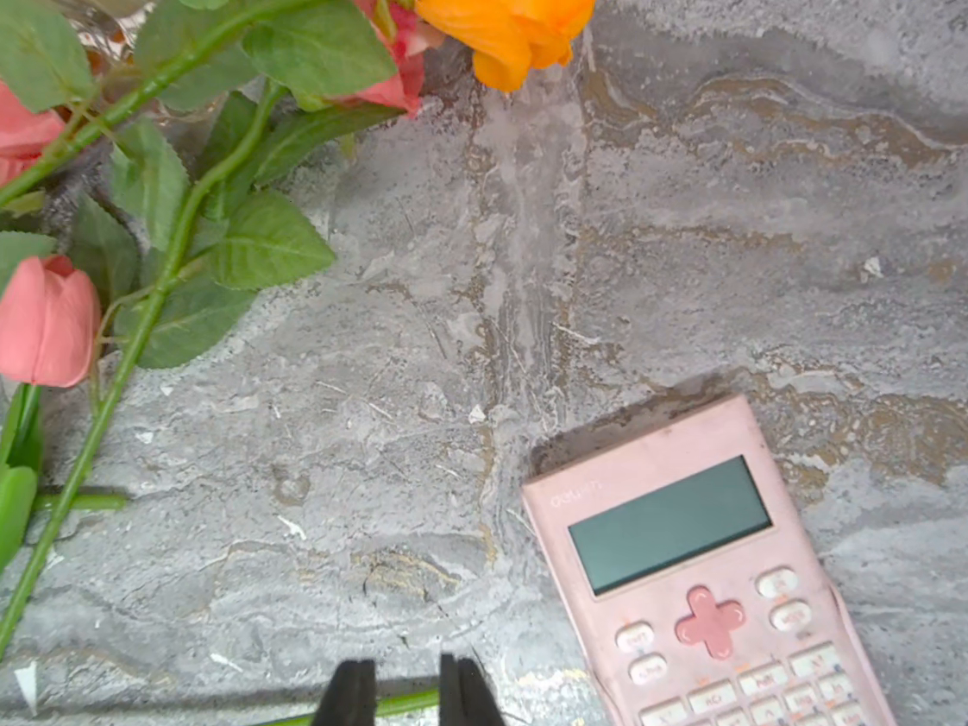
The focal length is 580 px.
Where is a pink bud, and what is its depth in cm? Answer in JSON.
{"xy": [45, 325], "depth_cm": 21.0}
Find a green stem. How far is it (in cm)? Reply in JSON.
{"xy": [51, 497], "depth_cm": 23.5}
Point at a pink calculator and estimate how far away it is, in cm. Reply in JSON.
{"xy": [752, 720], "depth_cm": 18.5}
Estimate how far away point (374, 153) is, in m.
0.229
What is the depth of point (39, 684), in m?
0.236
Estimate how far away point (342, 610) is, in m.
0.221
